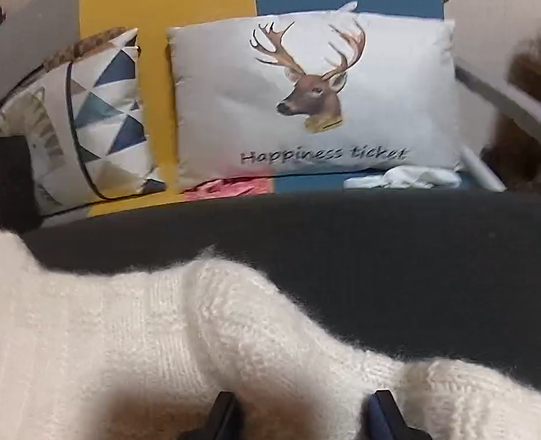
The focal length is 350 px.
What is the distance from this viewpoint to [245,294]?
114 mm

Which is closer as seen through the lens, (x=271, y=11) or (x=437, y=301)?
(x=437, y=301)

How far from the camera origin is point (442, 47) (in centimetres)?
52.8

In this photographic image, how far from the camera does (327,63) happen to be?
520 millimetres

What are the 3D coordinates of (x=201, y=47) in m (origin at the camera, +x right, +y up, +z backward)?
(-0.119, 0.298, -0.542)

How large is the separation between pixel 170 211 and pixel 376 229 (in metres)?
0.116

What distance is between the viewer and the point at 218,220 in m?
0.193

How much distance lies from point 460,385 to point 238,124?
1.710 feet

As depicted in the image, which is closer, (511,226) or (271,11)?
(511,226)

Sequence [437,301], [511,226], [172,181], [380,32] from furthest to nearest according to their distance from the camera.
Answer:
1. [172,181]
2. [380,32]
3. [511,226]
4. [437,301]

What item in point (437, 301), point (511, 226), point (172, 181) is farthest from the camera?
point (172, 181)

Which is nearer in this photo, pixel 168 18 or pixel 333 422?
pixel 333 422

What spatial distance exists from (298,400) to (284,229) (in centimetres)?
10.3

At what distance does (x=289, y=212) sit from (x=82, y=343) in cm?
12.6

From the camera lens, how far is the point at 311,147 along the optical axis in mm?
561

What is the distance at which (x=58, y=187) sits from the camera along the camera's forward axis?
2.003 ft

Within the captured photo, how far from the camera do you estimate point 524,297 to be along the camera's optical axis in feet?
0.447

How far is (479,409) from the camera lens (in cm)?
7.8

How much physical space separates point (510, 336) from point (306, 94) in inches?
18.84

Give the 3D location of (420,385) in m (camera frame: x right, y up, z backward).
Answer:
(0.047, -0.050, -0.093)

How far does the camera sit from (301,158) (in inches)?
22.55

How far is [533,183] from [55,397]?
45.30 inches

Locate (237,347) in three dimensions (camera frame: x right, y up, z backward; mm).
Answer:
(-10, -38, -101)
